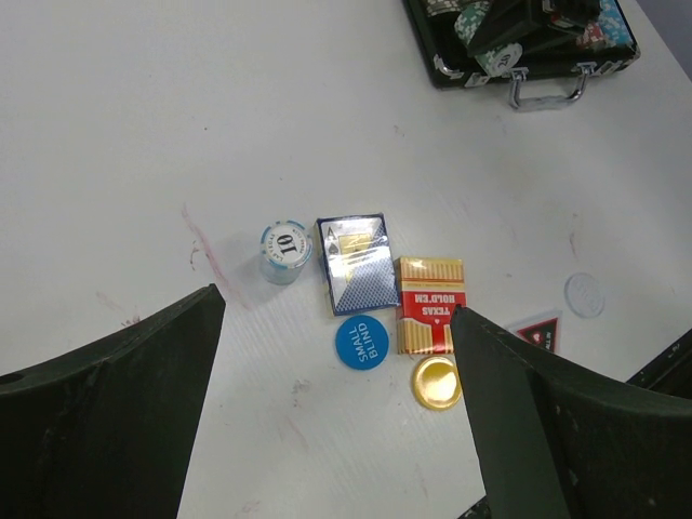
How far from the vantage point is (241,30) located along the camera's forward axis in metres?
0.446

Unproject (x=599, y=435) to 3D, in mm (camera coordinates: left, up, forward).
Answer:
(-39, -27, 65)

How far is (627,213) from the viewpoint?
1.686 ft

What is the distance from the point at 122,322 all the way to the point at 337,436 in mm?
205

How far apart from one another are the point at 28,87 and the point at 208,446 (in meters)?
0.355

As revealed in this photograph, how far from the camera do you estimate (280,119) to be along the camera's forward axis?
43.0 centimetres

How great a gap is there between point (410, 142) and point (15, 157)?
14.57 inches

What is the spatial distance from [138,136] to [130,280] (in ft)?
0.448

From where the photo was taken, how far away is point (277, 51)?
450mm

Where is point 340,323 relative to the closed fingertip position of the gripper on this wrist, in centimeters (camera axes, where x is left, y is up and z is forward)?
(0.2, -3.6, 24.3)

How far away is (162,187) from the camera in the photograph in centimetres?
38.4

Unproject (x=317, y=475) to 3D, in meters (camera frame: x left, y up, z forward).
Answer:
(0.027, -0.177, 0.354)

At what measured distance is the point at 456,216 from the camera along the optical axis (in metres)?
0.452

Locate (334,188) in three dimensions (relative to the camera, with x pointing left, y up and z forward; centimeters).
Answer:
(1.4, 7.6, 42.6)

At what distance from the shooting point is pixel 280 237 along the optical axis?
12.98 inches

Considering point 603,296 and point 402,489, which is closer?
point 402,489

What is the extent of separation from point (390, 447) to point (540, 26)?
15.59 inches

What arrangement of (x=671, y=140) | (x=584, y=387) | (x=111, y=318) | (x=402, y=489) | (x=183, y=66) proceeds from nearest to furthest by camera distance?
(x=584, y=387)
(x=111, y=318)
(x=402, y=489)
(x=183, y=66)
(x=671, y=140)

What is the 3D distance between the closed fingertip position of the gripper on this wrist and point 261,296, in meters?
0.243

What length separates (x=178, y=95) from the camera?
410 millimetres

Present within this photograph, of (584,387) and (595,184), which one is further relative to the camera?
(595,184)

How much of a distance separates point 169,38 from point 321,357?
1.153ft

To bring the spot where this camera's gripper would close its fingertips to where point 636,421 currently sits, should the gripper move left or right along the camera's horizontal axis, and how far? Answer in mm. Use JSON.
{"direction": "right", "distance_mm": 46}

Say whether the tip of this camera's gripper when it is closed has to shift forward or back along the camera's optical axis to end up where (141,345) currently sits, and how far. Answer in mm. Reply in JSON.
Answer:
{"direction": "back", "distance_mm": 51}

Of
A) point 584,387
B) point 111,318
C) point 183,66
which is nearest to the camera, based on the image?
point 584,387

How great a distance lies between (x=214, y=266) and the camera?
378 mm

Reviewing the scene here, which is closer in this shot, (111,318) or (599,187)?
(111,318)
